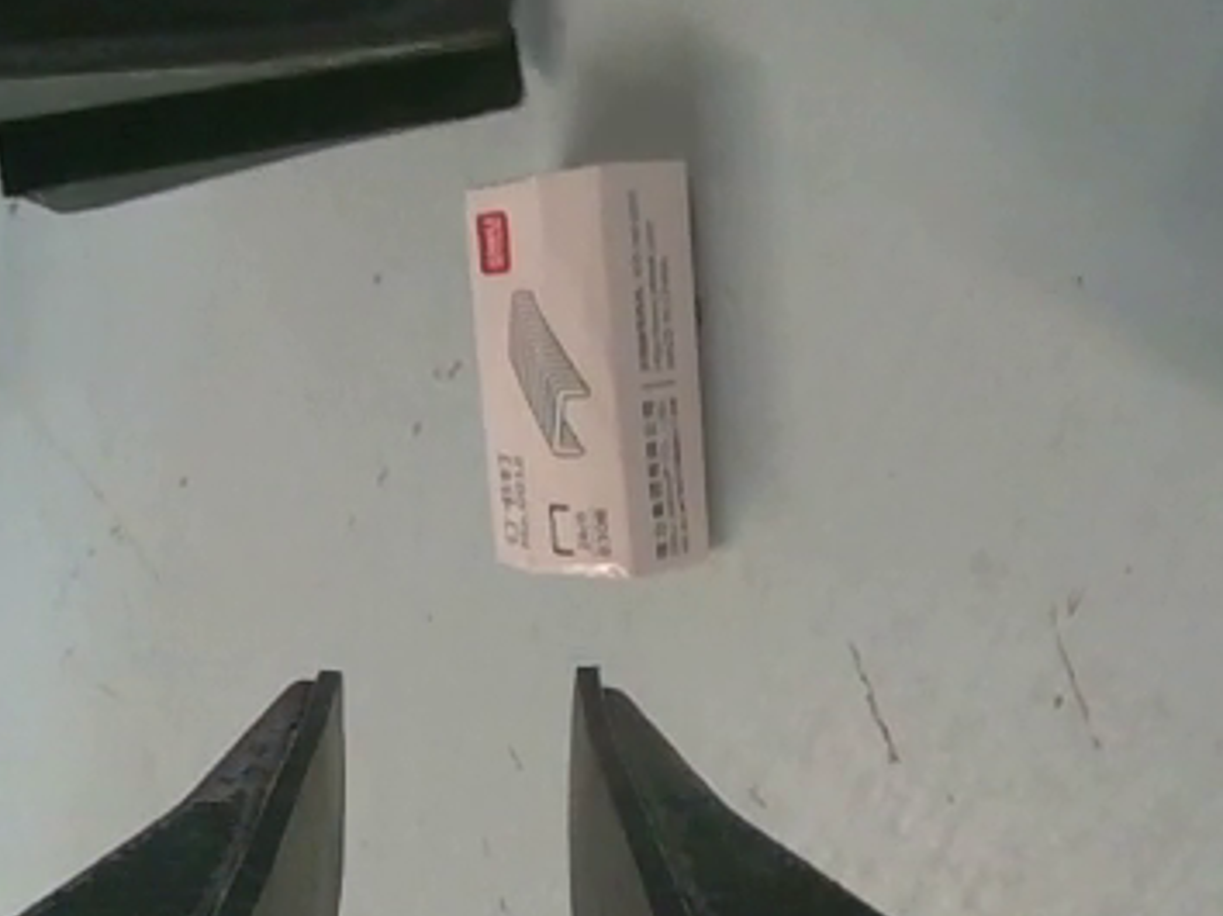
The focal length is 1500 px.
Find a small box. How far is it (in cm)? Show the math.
Position in the image: (582, 229)
Endpoints: (574, 171), (605, 575)
Apparent span = sqrt((605 - 574)^2 + (575 - 171)^2) = 405 px
True span ≈ 5.3 cm
Depth = focal length * true span / apparent span = 1500 * 5.3 / 405 = 19.6 cm
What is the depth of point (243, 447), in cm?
31.5
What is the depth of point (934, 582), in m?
0.178
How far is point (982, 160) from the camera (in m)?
0.164
